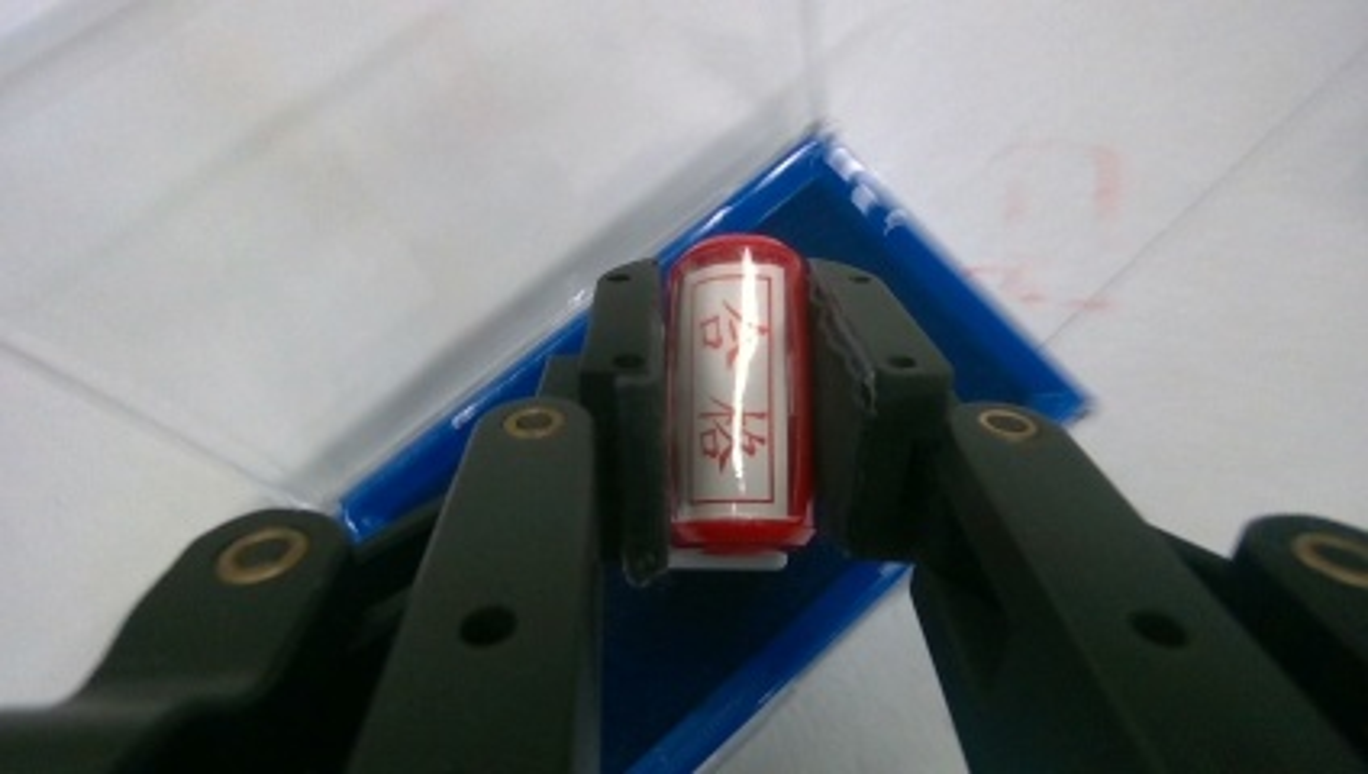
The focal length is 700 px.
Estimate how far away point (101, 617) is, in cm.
14.8
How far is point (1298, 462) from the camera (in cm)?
15.6
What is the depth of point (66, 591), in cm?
14.9
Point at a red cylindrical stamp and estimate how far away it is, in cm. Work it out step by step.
Position in the image: (737, 278)
Endpoints: (736, 236), (742, 549)
Apparent size = √((742 - 736)² + (549 - 236)²) = 313 px
Actual size ≈ 4.8 cm
Distance = focal length × actual size / apparent size = 700 × 4.8 / 313 = 10.7 cm
